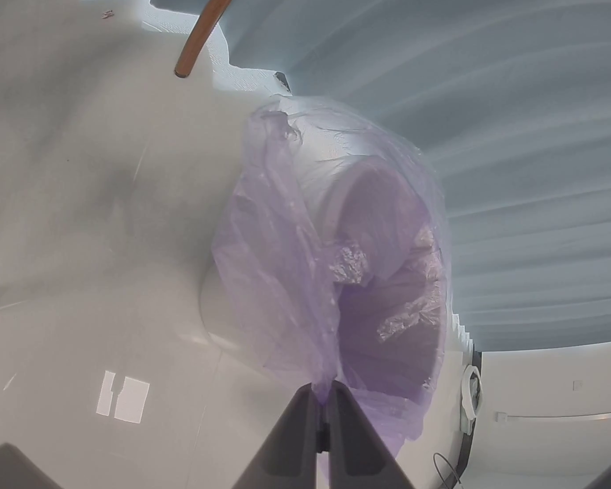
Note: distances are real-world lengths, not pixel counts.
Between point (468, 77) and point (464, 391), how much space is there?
1.777 meters

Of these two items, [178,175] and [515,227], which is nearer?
[178,175]

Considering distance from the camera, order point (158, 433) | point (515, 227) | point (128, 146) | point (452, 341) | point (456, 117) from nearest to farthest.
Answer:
1. point (158, 433)
2. point (128, 146)
3. point (456, 117)
4. point (515, 227)
5. point (452, 341)

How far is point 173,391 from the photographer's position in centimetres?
22.6

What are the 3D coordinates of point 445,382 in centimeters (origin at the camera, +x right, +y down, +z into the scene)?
(77.2, 74.8, 99.3)

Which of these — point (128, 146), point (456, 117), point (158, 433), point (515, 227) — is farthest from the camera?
point (515, 227)

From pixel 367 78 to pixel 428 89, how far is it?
148mm

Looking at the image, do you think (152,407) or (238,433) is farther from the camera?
(238,433)

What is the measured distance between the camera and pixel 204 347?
27.3 cm

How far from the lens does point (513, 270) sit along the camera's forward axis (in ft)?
2.189

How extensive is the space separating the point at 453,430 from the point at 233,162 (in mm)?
1905

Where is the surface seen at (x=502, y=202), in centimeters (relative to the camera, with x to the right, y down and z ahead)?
(48.8, -11.7, 45.9)

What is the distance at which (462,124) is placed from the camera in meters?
0.370

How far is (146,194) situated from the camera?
265 mm

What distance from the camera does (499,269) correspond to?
69.4 cm

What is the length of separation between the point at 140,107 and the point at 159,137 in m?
0.060

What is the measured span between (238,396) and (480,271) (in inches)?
36.10

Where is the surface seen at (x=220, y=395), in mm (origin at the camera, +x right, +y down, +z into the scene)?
(-119, 202, 264)

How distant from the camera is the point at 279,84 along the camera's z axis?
49.0 centimetres

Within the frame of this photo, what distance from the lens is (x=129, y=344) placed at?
211 millimetres

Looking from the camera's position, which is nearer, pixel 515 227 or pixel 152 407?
pixel 152 407

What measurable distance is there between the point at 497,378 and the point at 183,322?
7.579 ft

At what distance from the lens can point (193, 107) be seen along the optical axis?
13.09 inches
